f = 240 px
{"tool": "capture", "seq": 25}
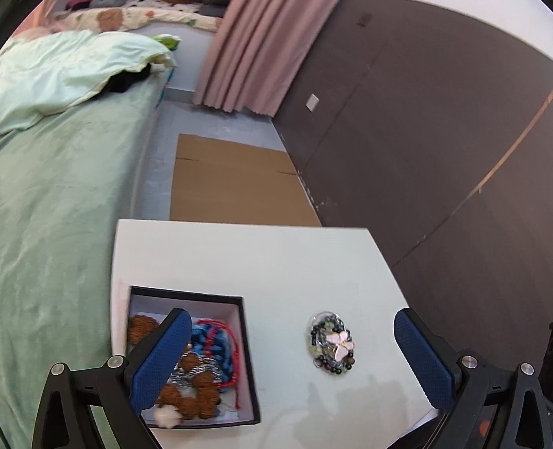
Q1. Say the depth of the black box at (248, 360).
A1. About 180 millimeters.

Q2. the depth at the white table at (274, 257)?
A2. About 339 millimeters.

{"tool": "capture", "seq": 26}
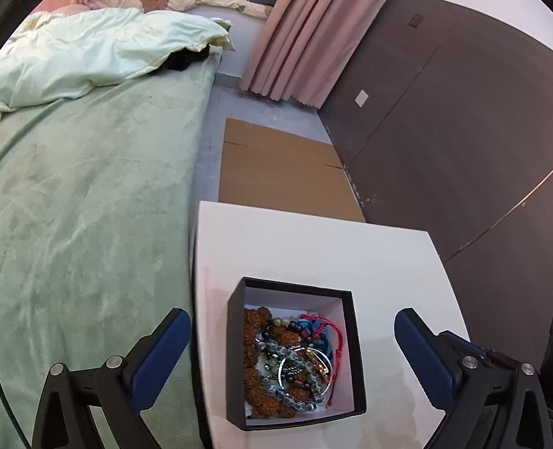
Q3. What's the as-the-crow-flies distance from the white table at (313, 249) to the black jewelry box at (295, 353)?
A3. About 150 millimeters.

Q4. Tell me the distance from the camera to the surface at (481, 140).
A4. About 576 millimeters.

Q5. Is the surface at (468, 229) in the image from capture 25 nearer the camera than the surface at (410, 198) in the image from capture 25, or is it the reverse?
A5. The surface at (468, 229) in the image from capture 25.

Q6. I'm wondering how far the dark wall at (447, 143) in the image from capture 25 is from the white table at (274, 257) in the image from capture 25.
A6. About 690 millimeters.

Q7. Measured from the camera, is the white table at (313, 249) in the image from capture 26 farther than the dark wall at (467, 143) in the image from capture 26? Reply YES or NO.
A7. NO.

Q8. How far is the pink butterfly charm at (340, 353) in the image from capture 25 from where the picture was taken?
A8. About 259 millimeters.

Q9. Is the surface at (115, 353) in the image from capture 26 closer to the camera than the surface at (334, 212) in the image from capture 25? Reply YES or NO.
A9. YES.

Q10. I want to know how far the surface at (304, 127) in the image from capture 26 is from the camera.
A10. About 1506 millimeters.

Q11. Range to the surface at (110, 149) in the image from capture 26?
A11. About 281 millimeters.

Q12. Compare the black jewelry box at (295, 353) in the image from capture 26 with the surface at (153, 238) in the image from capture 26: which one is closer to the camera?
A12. The black jewelry box at (295, 353) in the image from capture 26.

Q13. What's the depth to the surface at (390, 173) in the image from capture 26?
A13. About 1009 millimeters.

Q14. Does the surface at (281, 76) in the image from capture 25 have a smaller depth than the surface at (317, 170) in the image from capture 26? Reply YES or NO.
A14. NO.

